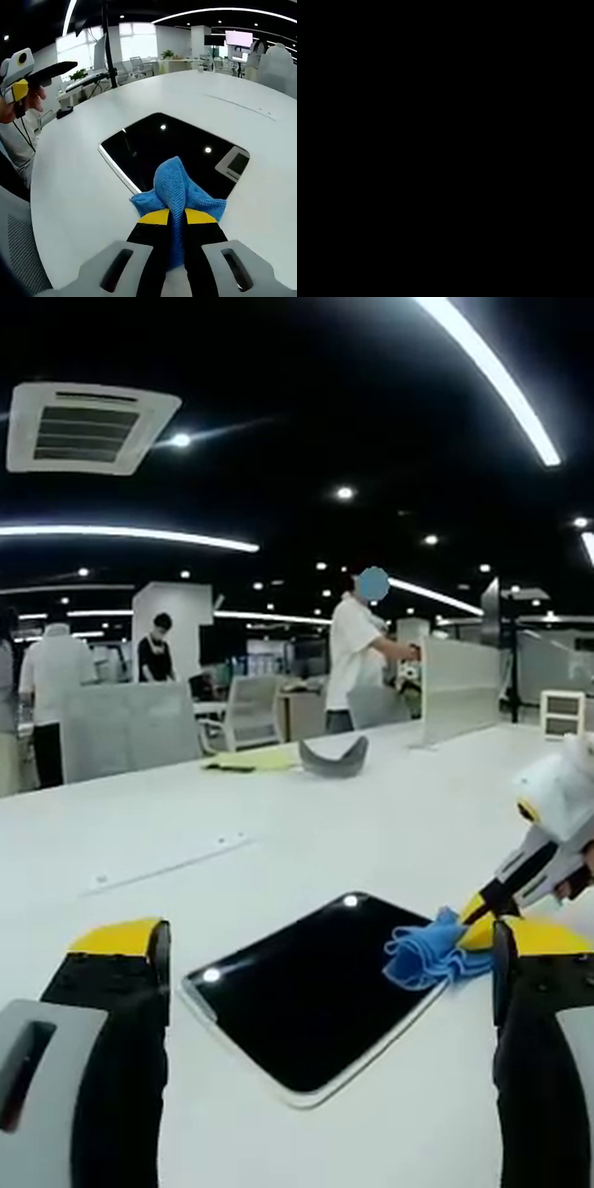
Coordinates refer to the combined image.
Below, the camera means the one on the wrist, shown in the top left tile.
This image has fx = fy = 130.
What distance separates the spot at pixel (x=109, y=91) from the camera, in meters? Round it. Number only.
0.64

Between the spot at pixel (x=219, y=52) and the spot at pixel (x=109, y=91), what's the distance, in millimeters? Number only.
3958

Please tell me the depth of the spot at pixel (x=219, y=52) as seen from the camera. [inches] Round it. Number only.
105

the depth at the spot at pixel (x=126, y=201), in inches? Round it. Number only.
6

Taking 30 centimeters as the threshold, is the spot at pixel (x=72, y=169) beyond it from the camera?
nope

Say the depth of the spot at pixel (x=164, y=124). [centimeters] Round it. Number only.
26

